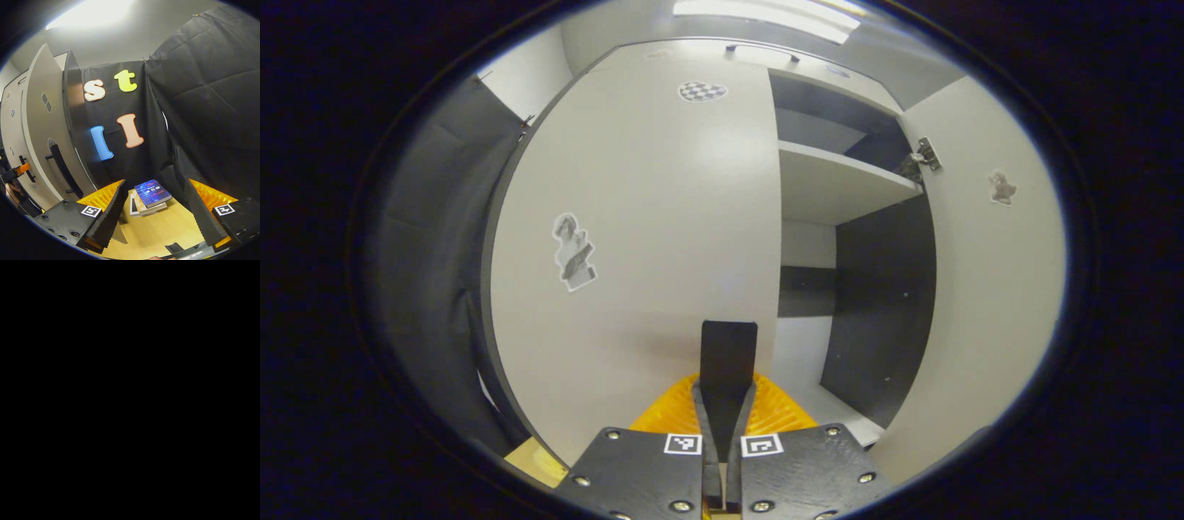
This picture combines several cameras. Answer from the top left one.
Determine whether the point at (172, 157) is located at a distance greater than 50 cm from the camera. yep
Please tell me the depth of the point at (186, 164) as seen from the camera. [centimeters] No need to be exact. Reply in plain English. The camera sees the point at (186, 164) at a depth of 85 cm.
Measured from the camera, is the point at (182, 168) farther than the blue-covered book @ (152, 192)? yep
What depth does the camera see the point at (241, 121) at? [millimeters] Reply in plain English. The point at (241, 121) sits 290 mm from the camera.
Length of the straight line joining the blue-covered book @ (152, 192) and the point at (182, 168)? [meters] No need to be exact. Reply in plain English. The actual distance between the blue-covered book @ (152, 192) and the point at (182, 168) is close to 0.43 m.
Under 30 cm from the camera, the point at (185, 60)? nope
